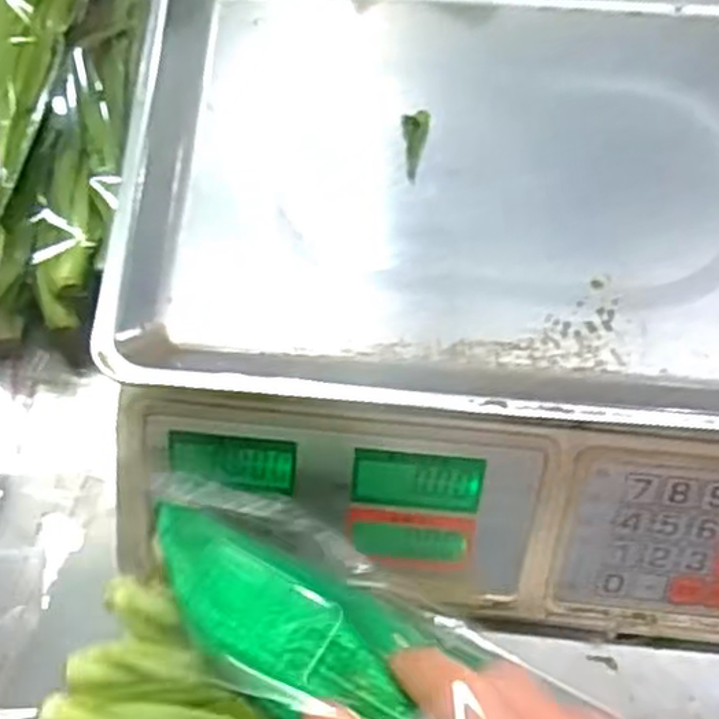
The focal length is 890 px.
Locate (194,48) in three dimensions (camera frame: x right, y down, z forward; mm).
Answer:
(-80, -143, 448)

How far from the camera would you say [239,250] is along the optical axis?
0.408 metres

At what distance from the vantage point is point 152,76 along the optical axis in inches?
17.19

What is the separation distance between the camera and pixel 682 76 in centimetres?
46.5

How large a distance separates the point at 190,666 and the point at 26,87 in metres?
0.302

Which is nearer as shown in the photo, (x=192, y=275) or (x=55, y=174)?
(x=192, y=275)

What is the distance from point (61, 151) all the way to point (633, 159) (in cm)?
28.3

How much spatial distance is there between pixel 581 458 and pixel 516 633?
0.337 feet

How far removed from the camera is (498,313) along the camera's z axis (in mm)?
402

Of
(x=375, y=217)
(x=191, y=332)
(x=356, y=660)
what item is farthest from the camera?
(x=375, y=217)

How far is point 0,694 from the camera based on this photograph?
0.403 meters

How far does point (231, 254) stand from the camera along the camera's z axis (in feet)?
1.334

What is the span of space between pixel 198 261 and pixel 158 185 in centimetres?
4.0

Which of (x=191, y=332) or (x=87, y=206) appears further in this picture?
(x=87, y=206)

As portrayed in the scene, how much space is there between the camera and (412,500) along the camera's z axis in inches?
16.19

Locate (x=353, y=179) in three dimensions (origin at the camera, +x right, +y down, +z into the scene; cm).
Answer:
(-0.4, -7.9, 43.1)

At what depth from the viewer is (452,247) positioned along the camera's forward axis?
42.0cm

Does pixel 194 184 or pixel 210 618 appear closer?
pixel 210 618

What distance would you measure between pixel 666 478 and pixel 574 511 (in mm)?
41

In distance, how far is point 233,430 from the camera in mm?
407

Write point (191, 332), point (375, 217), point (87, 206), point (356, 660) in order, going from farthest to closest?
point (87, 206) > point (375, 217) > point (191, 332) > point (356, 660)

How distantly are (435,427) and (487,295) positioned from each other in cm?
6.1

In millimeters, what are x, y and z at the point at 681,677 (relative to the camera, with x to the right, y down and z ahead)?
(157, 156, 432)
